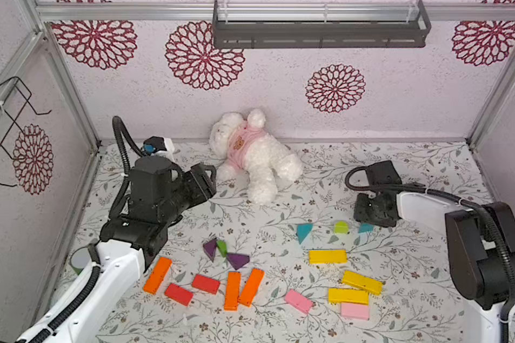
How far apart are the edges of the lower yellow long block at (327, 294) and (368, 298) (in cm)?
9.3
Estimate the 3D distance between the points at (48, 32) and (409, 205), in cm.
91.9
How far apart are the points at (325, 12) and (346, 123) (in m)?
0.395
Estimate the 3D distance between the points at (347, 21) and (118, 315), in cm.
85.0
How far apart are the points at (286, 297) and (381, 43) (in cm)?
61.7
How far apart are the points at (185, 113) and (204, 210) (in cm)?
31.9
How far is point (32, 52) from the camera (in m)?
0.912
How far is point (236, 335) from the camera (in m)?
0.870
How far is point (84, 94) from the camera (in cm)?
114.2
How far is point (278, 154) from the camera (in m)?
1.061
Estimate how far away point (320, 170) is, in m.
1.163
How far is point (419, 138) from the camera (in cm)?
127.3
